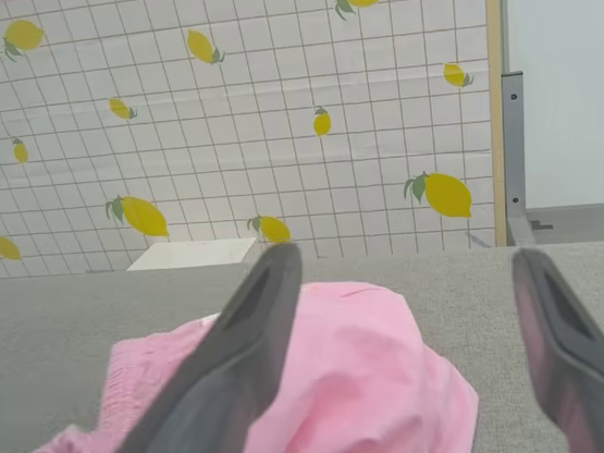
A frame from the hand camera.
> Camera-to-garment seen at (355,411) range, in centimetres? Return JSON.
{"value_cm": 22.6}
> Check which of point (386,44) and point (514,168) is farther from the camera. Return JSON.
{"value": "point (514,168)"}
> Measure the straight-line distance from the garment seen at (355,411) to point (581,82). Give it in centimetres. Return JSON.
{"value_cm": 91.6}
